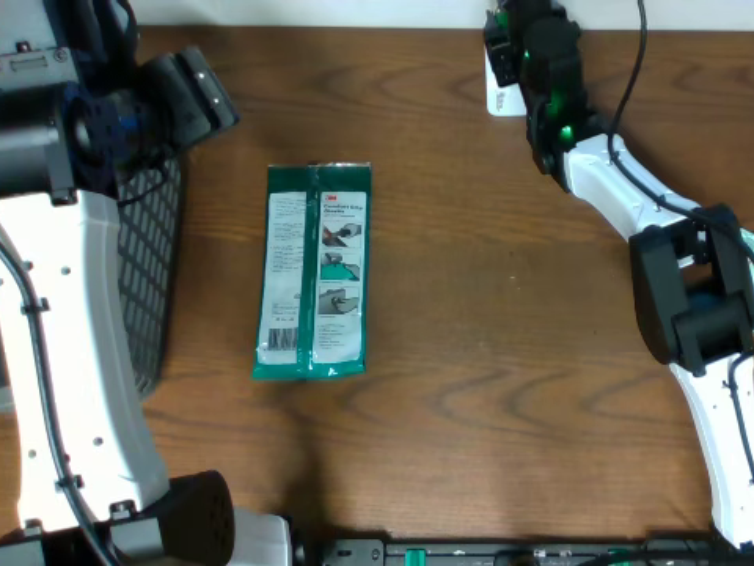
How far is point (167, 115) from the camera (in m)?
0.543
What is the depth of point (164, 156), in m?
0.562
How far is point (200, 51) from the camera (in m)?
0.564
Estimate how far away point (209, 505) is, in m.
0.459
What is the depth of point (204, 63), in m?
0.567
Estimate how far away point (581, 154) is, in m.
0.739
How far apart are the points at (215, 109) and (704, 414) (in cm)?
49.5
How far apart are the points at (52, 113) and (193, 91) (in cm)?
17.6
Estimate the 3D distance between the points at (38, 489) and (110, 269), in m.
0.125
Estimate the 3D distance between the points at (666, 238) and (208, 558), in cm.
42.0
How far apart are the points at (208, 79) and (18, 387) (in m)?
0.285
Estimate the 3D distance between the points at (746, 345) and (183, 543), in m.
0.472
